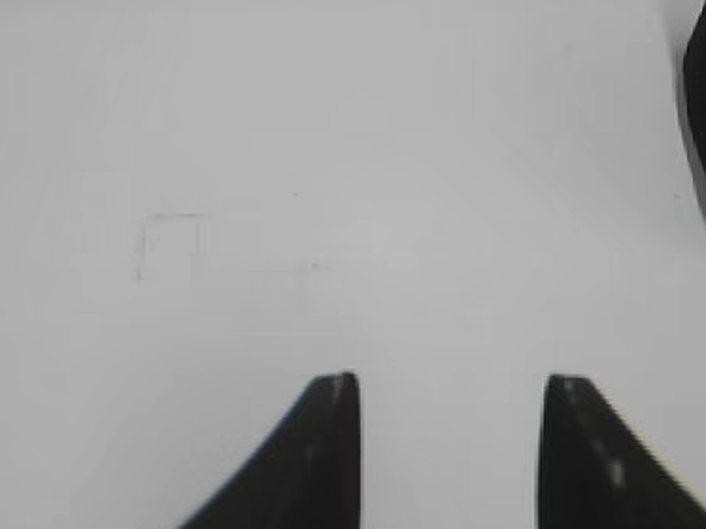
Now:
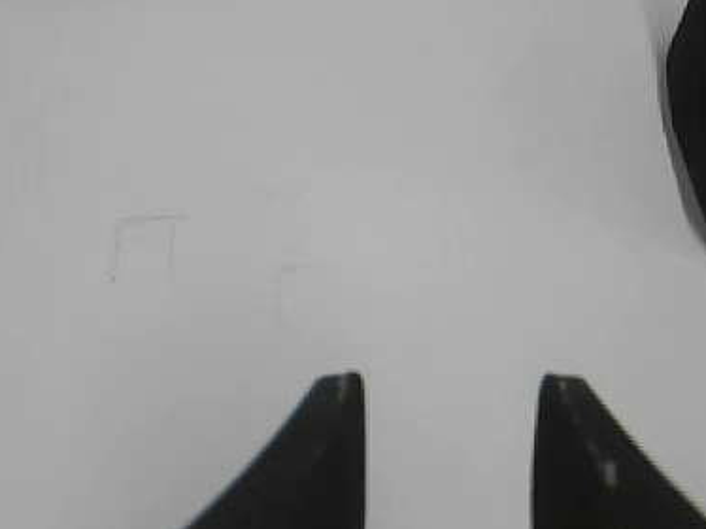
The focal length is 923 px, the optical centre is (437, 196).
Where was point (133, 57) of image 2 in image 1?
[153, 55]
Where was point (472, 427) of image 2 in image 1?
[487, 423]
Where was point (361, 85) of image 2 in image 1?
[378, 84]
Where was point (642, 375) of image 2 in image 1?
[658, 373]
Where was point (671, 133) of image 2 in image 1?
[688, 133]
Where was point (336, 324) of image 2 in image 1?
[353, 319]
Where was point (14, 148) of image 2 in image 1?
[35, 143]
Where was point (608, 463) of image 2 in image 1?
on the gripper
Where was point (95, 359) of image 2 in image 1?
[114, 352]
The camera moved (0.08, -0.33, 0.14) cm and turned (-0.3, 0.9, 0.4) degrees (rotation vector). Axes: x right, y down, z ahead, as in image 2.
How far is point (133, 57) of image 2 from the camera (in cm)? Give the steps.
In image 1: (153, 55)
Lens distortion: small
Corrected for the turn = (153, 55) rotated by (0.3, -0.9, -0.4) degrees = (136, 51)
Parallax in y = 51 − 57 = -6 px, too small to triangulate
Depth by eye ≈ 46.2 cm
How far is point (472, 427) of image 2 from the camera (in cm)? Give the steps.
In image 1: (487, 423)
Lens distortion: small
Corrected for the turn = (487, 423) rotated by (0.3, -0.9, -0.4) degrees = (474, 417)
Parallax in y = 417 − 427 = -10 px
Pixels from centre = 417 − 196 = 221 px
Depth = (focal length × move down − pixels from centre × move ahead) ÷ parallax = (923 × (-0.33) − 221 × 0.14) ÷ (-10) = (-304.59 − 30.94) ÷ (-10) = -335.53 ÷ (-10) = 33.6 cm
